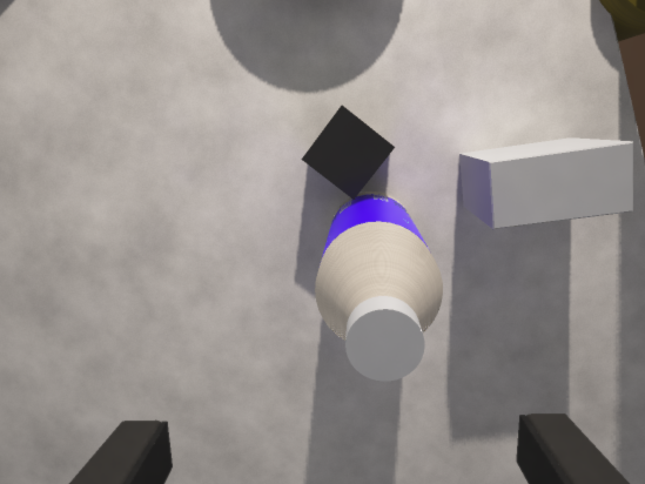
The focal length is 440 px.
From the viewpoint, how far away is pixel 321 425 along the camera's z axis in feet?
1.301

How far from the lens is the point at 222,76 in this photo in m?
0.327

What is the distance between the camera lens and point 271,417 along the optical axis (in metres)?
0.398

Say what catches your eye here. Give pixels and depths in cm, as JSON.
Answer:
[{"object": "block", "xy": [348, 152], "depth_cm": 29.0}, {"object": "bottle", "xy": [377, 276], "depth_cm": 19.2}, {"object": "box", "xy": [548, 181], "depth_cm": 25.2}]

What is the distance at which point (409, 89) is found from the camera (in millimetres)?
319

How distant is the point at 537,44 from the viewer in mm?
304

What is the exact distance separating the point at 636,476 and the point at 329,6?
46.5cm

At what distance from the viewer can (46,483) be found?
43.6 cm

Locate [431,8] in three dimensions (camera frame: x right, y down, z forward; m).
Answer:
(0.077, -0.164, 0.304)

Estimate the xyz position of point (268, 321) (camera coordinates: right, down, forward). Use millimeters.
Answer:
(-45, 66, 375)

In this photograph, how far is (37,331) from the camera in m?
0.395

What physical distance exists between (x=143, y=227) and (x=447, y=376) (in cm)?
27.9

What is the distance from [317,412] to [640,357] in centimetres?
27.2

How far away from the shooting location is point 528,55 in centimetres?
30.6

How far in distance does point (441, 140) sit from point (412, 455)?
0.275 meters
